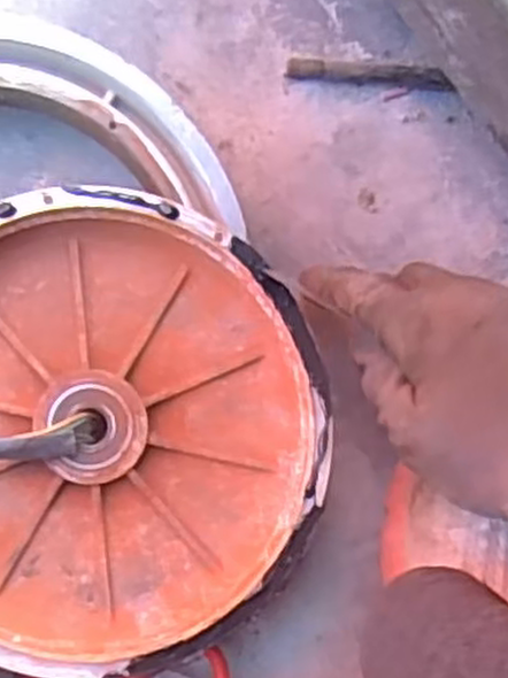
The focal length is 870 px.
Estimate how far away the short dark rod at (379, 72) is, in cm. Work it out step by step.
Opposite edges: (285, 65), (447, 77)
Real size ≈ 8.7 cm
Size in pixels = sqrt((447 - 285)^2 + (77 - 65)^2) = 162 px
Depth = focal length * real size / size in pixels = 870 * 8.7 / 162 = 46.7 cm
